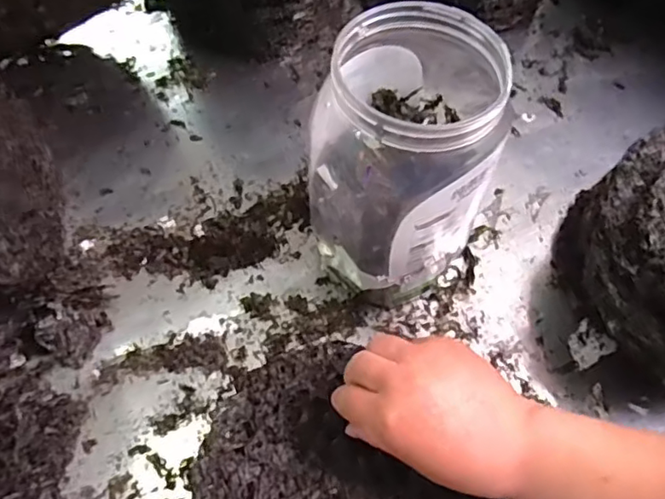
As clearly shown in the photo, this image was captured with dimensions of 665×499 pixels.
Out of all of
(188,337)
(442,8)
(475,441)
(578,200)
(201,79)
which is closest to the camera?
(475,441)

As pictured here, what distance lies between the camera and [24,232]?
0.479 m

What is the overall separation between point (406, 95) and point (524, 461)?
27.8 cm

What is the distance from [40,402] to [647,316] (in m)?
0.449

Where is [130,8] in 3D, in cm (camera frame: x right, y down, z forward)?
(-23.2, -28.1, 68.9)

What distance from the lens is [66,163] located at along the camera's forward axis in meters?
0.559

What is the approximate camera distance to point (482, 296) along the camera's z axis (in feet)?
1.641

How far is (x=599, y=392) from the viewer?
0.458 meters

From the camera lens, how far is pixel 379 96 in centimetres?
44.1

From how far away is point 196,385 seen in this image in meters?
0.460

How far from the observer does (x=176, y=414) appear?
449 millimetres

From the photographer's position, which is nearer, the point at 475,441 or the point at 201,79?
the point at 475,441

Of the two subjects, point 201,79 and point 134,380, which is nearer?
point 134,380

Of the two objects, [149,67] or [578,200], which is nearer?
[578,200]

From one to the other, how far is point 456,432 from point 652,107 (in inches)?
19.31

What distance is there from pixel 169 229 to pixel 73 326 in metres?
0.114

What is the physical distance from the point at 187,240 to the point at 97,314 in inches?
3.66

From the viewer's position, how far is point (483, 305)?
495 mm

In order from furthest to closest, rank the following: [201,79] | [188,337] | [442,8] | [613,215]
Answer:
[201,79], [188,337], [613,215], [442,8]

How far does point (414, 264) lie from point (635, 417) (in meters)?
0.219

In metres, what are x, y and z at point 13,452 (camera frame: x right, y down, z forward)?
(-0.220, 0.140, 0.426)

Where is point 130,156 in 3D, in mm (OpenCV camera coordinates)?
(-193, -90, 574)

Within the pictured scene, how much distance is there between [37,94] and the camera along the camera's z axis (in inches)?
24.32
